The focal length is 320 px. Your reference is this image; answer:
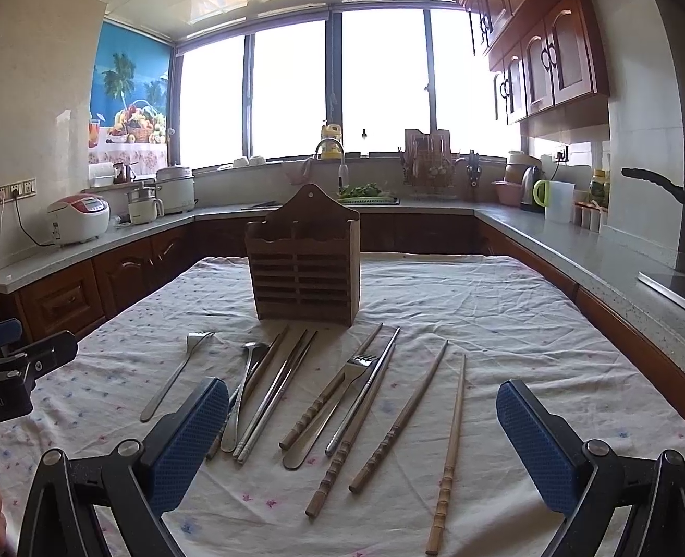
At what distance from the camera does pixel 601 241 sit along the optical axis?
0.684 metres

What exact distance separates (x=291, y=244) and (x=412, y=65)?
2.053 metres

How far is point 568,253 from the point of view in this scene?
1.833ft

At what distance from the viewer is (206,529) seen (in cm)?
14.5

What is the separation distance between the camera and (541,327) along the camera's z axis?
37.2 cm

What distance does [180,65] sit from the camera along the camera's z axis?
199.0 cm

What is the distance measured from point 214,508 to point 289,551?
6.1 centimetres

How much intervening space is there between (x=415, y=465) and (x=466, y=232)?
131.8 cm

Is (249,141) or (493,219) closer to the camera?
(493,219)

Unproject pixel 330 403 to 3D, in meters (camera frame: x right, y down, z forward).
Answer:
(-0.012, 0.113, 0.275)

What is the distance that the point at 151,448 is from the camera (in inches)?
2.49

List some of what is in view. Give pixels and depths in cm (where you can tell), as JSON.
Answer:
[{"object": "lone fork", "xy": [175, 375], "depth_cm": 31.2}, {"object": "kettle", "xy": [528, 186]}, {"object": "spoon", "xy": [240, 388], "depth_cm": 29.4}, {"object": "wooden utensil holder", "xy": [303, 268], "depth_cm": 41.8}]

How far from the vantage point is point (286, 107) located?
6.729 ft

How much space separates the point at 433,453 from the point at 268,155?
2.306 metres

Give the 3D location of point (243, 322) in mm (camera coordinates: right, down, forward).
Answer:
(-142, 61, 442)

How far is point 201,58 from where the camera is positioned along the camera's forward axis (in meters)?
1.982

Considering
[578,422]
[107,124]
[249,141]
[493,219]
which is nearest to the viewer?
[578,422]

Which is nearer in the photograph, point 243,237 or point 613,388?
point 613,388
